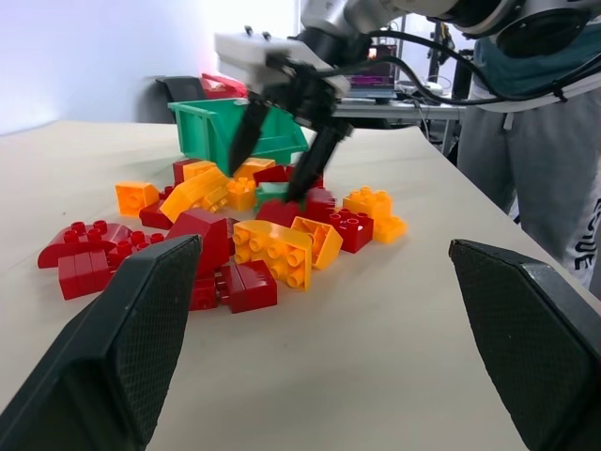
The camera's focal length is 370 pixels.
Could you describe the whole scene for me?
Toy building bricks, mostly red and orange, are heaped on a light-coloured table, with a green basket behind them. A black and white robot arm reaches over the pile, and two dark gripper fingers frame the view from the near edge. On the right, someone in grey trousers stands beside the table.
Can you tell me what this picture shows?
A robot gripper hovers over a pile of red, orange and green toy building bricks on a pale table, with a green basket behind them.
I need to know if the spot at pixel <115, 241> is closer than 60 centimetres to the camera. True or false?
True
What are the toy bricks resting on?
A pale tabletop
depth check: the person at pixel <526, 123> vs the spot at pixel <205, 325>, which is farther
The person at pixel <526, 123>
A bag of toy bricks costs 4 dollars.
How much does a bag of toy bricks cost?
4 dollars
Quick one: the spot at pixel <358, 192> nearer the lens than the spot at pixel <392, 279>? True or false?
False
